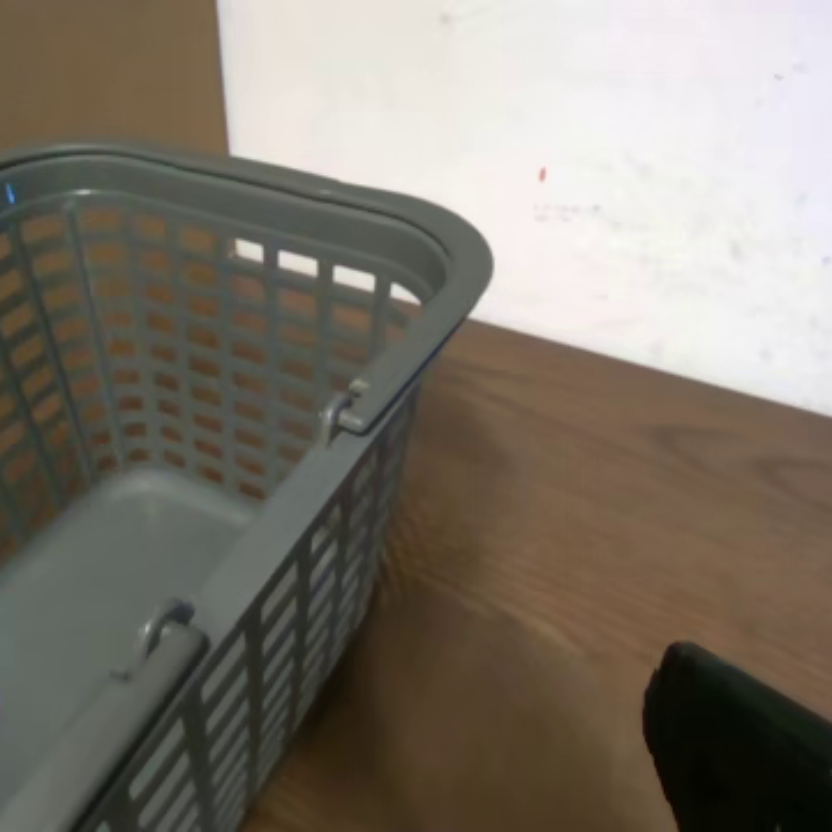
Question: is the basket located at (x=21, y=428) left of the jaws
Write 1 for yes and 0 for no.
Answer: 1

Question: Quick one: depth of the basket located at (x=21, y=428)? A rough figure will do.
Answer: 0.48 m

